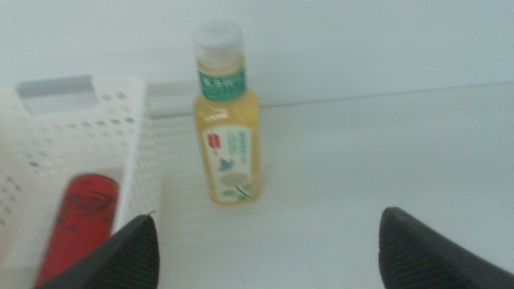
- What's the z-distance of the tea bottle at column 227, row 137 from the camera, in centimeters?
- Maybe 32.1 centimeters.
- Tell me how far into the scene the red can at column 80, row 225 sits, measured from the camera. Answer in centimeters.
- About 33.3 centimeters.
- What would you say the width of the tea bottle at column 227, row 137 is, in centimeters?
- Something like 5.7 centimeters.
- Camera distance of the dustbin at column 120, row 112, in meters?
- 0.373 meters from the camera.
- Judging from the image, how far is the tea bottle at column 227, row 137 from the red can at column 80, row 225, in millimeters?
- ~157 millimeters
